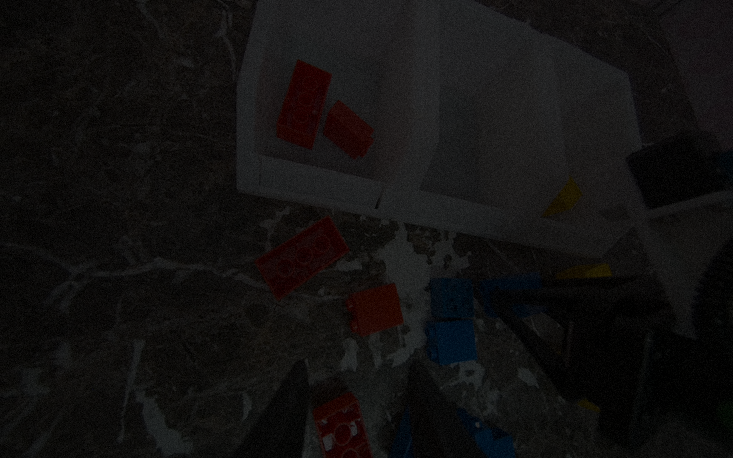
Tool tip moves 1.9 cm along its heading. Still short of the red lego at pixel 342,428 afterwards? yes
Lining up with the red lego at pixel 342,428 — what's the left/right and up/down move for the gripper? left by 0.9 cm and down by 10.9 cm
